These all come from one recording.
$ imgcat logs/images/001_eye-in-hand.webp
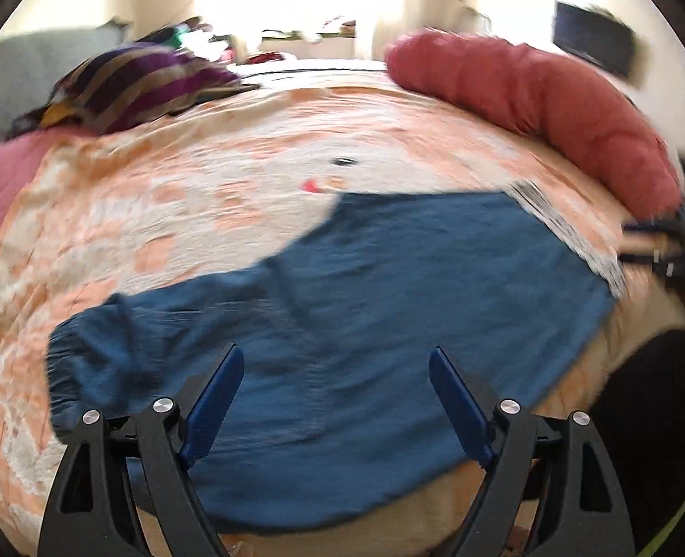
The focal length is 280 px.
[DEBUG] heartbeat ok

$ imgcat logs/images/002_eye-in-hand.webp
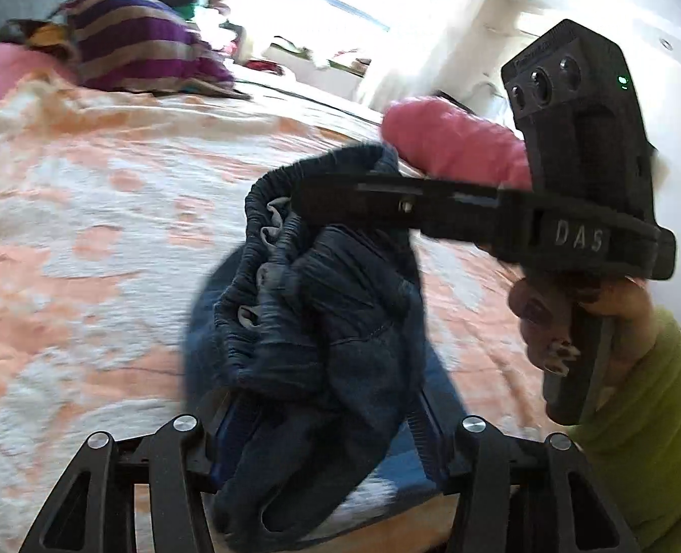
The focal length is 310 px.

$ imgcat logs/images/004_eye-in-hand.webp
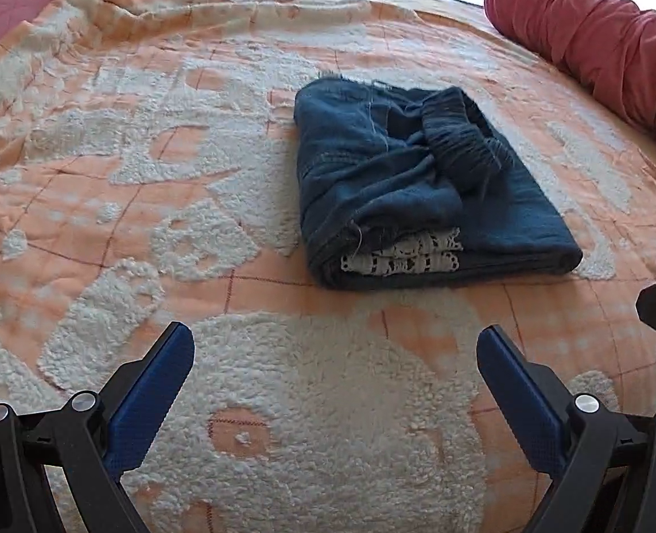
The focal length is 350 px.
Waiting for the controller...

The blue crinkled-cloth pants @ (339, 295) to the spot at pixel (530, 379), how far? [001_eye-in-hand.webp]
15.1cm
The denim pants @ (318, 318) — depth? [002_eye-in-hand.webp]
9.3cm
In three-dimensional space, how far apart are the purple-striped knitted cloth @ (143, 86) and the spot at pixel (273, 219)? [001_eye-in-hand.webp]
56.1cm
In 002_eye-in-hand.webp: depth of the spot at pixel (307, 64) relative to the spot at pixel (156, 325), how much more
215.5cm
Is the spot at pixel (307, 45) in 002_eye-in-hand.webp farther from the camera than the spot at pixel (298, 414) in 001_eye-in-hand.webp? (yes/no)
yes
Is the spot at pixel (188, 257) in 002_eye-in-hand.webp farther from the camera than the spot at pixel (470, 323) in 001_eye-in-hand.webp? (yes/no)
yes
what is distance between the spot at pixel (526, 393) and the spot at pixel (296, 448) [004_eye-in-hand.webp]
9.6cm
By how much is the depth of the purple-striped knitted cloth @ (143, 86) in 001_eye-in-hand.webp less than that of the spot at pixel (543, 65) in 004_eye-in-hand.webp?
18.6cm
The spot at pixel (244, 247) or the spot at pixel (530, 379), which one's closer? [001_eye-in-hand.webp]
the spot at pixel (530, 379)
